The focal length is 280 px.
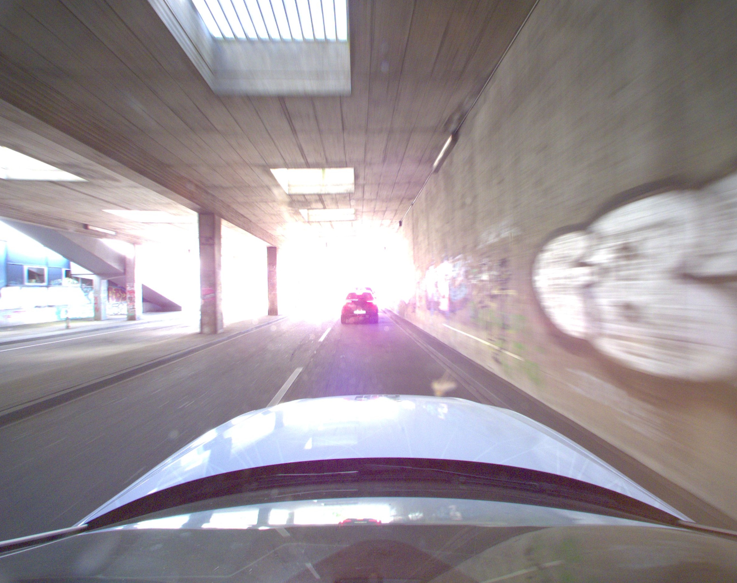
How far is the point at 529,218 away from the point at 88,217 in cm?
1685

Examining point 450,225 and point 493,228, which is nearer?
point 493,228

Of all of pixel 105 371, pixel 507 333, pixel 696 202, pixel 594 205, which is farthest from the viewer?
pixel 105 371

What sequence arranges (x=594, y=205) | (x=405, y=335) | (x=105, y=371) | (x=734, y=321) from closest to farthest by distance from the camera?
(x=734, y=321) < (x=594, y=205) < (x=105, y=371) < (x=405, y=335)

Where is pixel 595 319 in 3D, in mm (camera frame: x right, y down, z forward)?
(2103, 274, 2615)

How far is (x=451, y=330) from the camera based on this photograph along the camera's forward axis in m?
6.80

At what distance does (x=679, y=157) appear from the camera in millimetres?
1919

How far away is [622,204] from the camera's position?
2.32 m

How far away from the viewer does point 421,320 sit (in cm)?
1010

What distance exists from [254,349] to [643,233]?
7621 millimetres

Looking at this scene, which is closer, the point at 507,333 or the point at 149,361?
the point at 507,333

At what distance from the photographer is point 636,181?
2226 mm

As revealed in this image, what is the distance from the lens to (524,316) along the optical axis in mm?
3801

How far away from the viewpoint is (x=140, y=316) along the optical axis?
16358 millimetres

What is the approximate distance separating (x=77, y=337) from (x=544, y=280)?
15.6 metres

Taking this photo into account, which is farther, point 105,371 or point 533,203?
point 105,371

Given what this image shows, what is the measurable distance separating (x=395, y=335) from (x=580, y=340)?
6904mm

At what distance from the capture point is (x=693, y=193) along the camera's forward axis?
72.8 inches

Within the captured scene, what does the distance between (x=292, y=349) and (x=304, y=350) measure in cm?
44

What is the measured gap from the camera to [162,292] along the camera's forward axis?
20773 millimetres

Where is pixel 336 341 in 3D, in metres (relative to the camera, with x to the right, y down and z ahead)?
(-1.10, 1.53, 8.28)

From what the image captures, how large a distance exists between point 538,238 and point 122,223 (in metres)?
16.9

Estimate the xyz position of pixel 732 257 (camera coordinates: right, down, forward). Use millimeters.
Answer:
(2165, -195, 1662)
